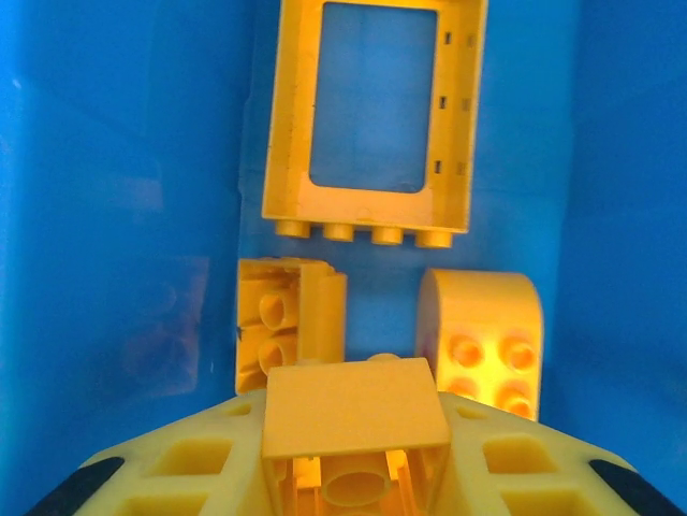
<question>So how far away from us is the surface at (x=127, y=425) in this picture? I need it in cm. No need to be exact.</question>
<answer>9 centimetres</answer>
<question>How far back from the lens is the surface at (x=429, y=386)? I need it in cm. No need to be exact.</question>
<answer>7 centimetres</answer>
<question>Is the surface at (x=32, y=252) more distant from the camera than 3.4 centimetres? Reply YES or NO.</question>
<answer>YES</answer>
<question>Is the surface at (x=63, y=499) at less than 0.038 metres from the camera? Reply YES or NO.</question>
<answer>NO</answer>
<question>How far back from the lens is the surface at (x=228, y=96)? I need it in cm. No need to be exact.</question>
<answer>13 centimetres</answer>
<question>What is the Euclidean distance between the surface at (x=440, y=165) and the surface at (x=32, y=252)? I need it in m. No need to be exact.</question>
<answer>0.13 metres</answer>
